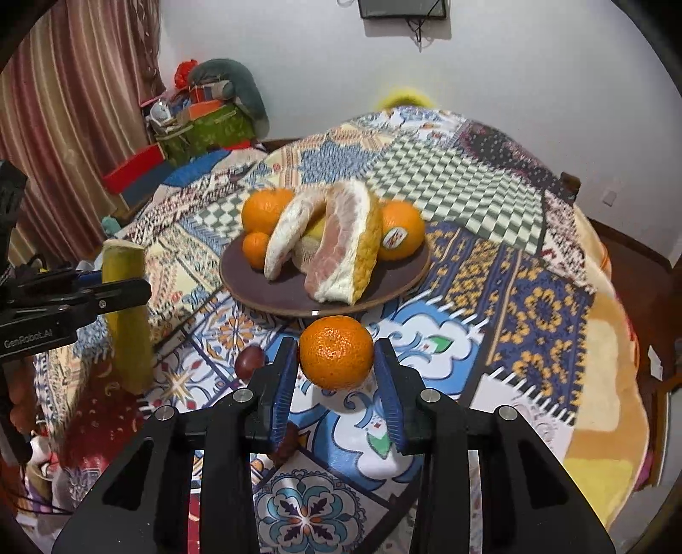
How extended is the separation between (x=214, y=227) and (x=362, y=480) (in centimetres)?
30.6

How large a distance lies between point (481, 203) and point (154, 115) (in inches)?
77.16

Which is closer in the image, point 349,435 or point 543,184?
point 349,435

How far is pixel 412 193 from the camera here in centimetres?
31.4

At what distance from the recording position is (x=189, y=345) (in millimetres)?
191

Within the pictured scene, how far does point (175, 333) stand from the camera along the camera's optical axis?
201 mm

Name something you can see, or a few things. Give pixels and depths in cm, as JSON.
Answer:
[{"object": "small mandarin", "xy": [337, 352], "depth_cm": 10.9}]

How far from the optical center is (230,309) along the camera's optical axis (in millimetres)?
214

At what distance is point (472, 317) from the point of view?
17.3 centimetres

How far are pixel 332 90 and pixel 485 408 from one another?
1507 millimetres

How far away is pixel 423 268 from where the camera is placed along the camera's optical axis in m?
0.196

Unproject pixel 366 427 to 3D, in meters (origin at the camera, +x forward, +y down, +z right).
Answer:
(0.134, 0.082, 0.019)

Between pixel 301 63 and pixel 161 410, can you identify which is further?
pixel 301 63

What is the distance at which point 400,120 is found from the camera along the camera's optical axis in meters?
0.429

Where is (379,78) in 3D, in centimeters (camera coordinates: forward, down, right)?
(100.5, -101.0, 23.0)

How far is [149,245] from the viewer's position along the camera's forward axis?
1.037 ft

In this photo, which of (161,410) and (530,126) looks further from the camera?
(530,126)

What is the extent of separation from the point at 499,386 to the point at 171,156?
188.6 cm
